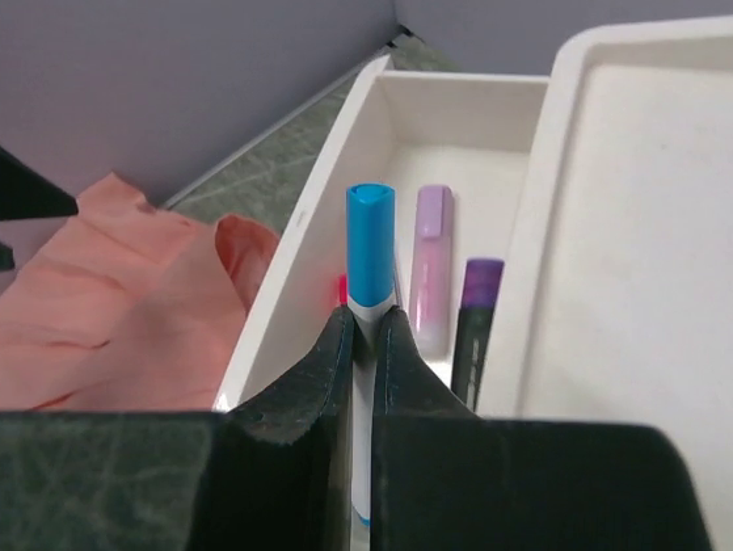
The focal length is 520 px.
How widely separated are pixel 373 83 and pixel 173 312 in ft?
1.04

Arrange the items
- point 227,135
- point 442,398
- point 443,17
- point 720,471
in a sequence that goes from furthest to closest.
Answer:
point 227,135 → point 443,17 → point 720,471 → point 442,398

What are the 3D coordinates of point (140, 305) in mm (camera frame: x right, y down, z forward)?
(-231, 30, 538)

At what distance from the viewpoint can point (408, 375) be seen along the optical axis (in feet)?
0.31

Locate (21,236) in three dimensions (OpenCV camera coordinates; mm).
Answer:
(-389, -44, 593)

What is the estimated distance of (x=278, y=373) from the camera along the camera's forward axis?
292 millimetres

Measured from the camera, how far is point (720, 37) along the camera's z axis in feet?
0.81

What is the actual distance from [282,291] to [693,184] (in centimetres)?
21.3

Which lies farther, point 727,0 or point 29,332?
point 29,332

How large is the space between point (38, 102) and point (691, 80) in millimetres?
565

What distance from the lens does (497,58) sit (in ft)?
1.86

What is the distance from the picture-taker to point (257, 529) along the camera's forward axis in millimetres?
44

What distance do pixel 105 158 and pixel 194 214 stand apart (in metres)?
0.11

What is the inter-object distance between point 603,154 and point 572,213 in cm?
3.9

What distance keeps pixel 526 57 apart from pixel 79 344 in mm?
551

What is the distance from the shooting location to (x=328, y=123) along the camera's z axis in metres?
0.64

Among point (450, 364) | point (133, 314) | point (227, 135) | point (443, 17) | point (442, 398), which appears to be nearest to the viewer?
point (442, 398)

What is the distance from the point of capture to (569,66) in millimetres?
271

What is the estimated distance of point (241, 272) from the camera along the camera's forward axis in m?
0.54

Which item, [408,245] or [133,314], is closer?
[408,245]

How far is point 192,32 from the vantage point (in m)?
0.56

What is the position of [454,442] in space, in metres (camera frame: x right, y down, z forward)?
(0.006, 0.010, 0.032)

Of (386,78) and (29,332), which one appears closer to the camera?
(386,78)
